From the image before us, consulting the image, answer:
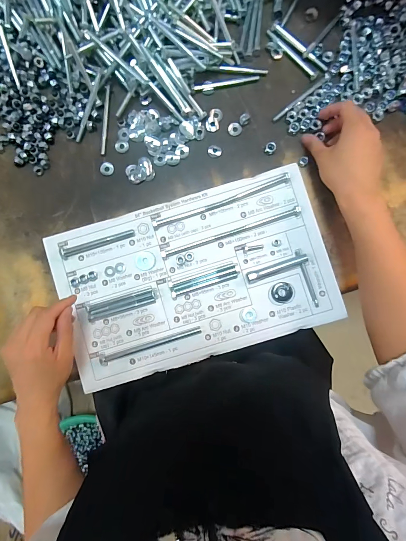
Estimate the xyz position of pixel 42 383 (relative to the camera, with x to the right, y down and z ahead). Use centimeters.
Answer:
(-18.3, 12.9, 32.5)

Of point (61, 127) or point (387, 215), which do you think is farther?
point (61, 127)

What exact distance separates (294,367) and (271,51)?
46.6 cm

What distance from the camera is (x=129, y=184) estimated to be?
0.449 meters

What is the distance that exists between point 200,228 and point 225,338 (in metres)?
0.168

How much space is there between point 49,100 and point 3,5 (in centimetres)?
13.2

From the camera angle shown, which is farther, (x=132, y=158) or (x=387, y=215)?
(x=132, y=158)

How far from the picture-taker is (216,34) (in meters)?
0.456

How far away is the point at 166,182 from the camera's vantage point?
451 mm

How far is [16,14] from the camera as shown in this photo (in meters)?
0.429

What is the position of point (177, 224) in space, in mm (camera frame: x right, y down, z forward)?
(-39, -68, 446)

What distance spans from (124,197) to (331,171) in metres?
0.294

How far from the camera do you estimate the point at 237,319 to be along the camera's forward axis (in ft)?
1.428

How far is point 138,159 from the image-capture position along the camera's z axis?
0.450 m

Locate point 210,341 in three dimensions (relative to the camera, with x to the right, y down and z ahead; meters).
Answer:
(0.010, 0.104, 0.431)

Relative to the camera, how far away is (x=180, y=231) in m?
0.445

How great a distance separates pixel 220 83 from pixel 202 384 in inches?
17.37

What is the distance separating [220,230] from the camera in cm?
44.5

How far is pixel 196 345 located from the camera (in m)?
0.430

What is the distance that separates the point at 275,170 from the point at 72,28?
0.352 metres
